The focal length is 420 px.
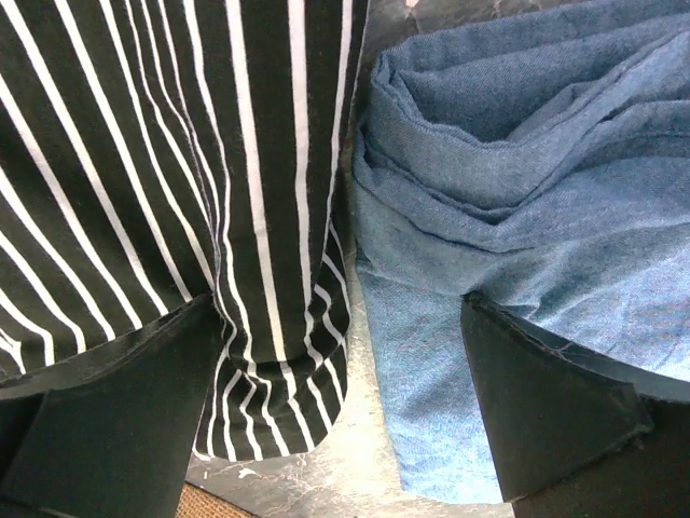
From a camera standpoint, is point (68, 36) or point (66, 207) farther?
point (66, 207)

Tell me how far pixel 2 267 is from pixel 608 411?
0.171 metres

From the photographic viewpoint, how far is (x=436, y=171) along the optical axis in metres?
0.117

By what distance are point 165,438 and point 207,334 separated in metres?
0.038

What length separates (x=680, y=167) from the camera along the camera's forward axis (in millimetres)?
119

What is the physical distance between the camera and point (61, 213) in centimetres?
13.0

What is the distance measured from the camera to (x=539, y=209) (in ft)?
0.393

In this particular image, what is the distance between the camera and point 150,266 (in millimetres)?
143

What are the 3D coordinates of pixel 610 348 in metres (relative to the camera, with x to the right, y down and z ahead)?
(0.102, 0.033, 0.159)

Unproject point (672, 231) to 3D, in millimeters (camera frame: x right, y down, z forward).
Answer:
(98, -9, 125)

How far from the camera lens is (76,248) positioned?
13.7cm

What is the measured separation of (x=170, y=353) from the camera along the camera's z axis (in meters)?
0.106

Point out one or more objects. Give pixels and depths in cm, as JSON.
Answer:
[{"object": "folded blue cloth", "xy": [518, 194], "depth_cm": 11.8}, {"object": "striped black-and-white cloth", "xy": [162, 162], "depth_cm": 12.4}]

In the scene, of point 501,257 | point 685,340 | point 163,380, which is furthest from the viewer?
point 685,340

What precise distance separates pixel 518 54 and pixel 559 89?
0.050 ft

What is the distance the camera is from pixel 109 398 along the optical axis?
7.8 centimetres

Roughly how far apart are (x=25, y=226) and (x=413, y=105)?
0.123m

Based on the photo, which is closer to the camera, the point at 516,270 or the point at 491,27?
the point at 491,27
